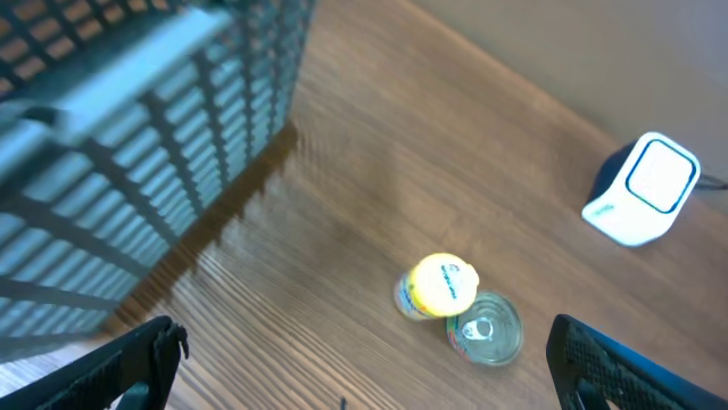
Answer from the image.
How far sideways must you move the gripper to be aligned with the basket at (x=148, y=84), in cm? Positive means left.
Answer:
8.7
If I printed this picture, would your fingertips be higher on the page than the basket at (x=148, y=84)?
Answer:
no
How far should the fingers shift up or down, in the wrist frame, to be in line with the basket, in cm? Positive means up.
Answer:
5.1
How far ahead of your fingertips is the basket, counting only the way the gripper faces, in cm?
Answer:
8.4
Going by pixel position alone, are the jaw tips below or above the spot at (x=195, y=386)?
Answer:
above
